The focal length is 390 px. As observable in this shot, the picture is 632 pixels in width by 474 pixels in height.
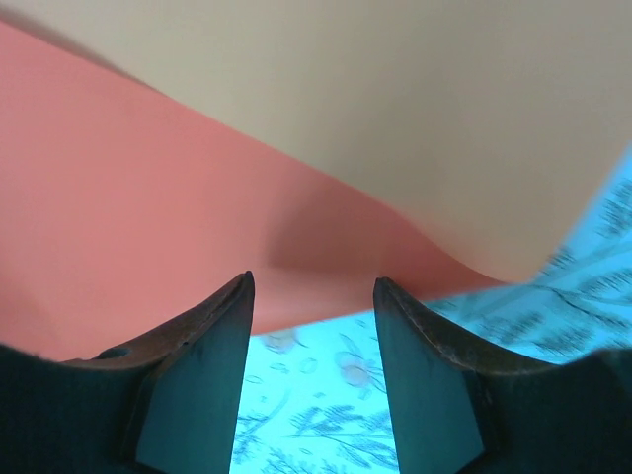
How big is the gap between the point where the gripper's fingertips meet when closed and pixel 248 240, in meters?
0.035

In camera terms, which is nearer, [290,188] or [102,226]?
[290,188]

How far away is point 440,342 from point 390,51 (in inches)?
3.63

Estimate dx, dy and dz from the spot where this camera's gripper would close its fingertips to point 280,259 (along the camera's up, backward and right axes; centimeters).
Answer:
(0.9, -1.1, -1.4)

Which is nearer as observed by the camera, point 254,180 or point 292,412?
point 254,180

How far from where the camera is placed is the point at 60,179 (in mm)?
183

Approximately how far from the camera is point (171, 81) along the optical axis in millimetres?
151

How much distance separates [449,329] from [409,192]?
58 millimetres

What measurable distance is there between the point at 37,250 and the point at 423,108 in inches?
8.05

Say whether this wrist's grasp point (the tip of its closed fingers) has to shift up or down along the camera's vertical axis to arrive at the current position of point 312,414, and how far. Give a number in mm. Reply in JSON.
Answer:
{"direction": "down", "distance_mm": 64}

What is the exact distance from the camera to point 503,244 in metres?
0.132

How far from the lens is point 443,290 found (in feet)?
0.471

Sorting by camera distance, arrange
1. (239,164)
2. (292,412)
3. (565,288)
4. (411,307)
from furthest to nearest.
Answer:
(292,412) > (239,164) > (565,288) > (411,307)

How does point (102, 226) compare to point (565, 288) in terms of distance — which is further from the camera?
point (102, 226)

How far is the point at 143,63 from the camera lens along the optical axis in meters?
0.152

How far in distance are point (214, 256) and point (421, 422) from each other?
0.114m

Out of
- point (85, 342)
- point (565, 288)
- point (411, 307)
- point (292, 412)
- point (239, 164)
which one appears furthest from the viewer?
point (85, 342)

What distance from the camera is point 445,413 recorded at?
6.8 cm

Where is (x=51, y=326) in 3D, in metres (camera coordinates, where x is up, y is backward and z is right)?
(-0.052, -0.219, -0.152)

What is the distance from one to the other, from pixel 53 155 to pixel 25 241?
5.7 centimetres

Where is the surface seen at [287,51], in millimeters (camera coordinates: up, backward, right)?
(64, -135, -10)

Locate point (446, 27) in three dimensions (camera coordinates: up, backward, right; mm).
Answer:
(64, -118, 39)

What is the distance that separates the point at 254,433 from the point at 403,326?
13.4 centimetres

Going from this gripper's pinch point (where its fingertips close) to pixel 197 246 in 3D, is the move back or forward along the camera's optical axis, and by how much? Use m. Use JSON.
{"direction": "forward", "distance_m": 0.021}

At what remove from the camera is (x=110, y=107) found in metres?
0.163

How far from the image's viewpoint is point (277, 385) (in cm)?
18.2

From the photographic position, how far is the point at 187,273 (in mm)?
177
